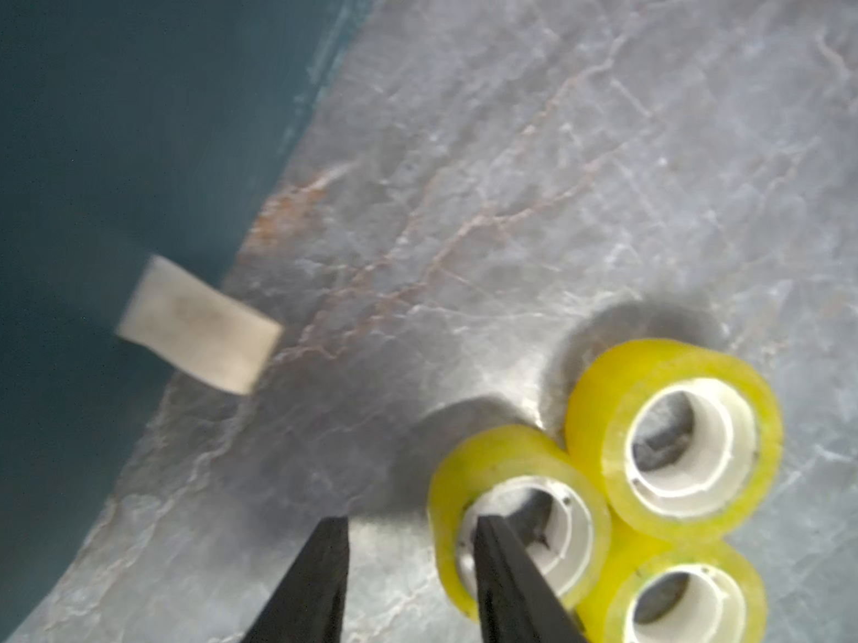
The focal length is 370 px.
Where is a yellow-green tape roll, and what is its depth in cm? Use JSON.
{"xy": [692, 499], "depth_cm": 9.8}
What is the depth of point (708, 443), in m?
0.102
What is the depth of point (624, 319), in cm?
10.4
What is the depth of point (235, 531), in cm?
10.5
